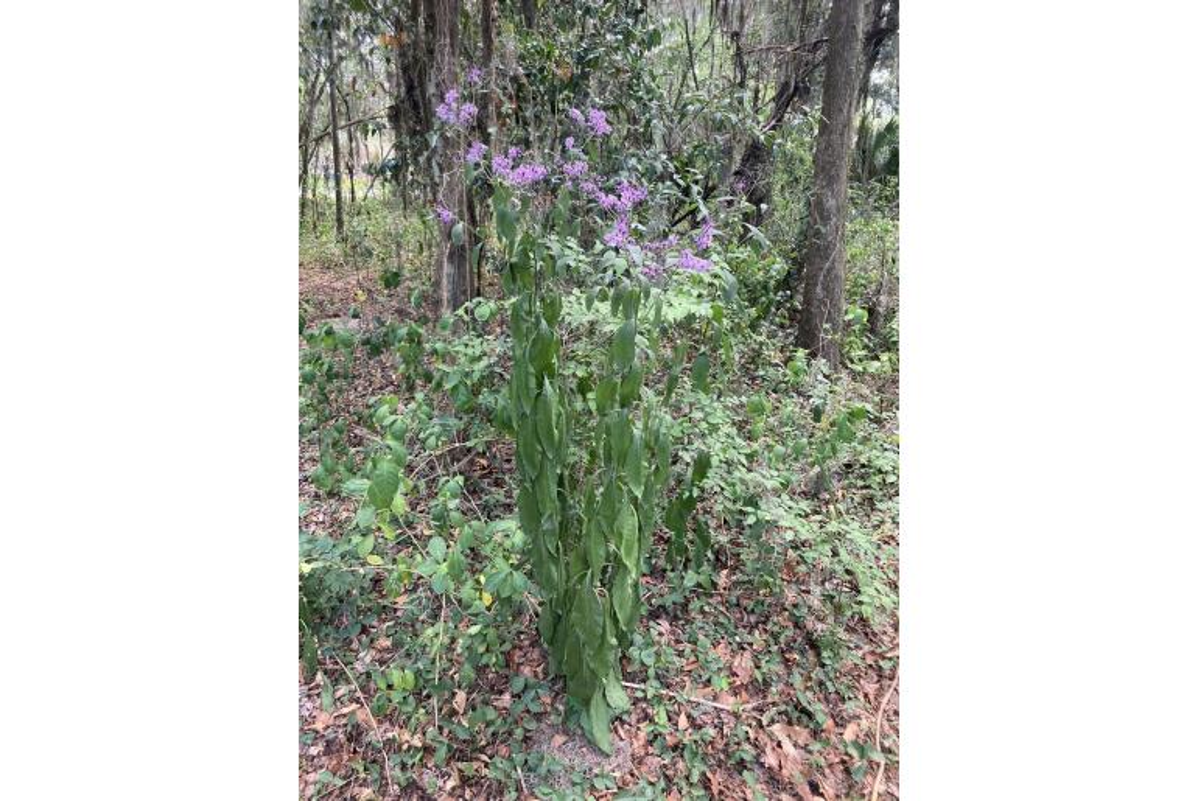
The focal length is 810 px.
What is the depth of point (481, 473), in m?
2.740
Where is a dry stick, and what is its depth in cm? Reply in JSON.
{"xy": [693, 699], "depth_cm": 226.5}
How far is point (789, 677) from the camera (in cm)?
236.1
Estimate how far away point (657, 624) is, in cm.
245.8
